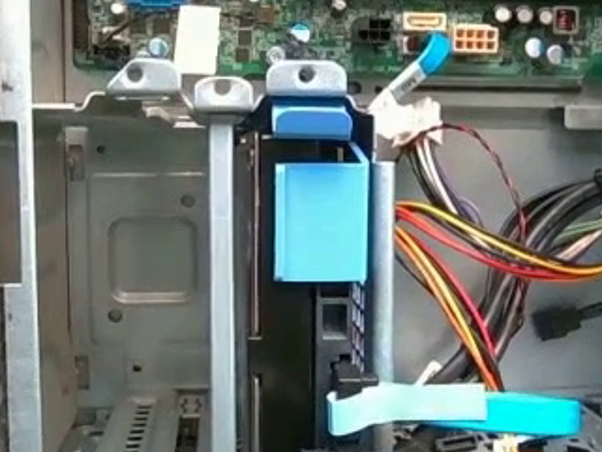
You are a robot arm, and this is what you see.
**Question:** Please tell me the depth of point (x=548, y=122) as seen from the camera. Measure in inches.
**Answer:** It's 12.6 inches away.

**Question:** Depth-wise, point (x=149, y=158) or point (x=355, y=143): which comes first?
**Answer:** The nearer one is point (x=355, y=143).

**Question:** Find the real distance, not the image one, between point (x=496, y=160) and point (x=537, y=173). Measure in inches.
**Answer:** Around 0.8 inches.

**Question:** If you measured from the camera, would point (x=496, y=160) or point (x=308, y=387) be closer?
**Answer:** Point (x=308, y=387) is the nearer one.

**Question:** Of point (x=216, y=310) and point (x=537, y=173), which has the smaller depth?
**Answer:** Point (x=216, y=310) is nearer.

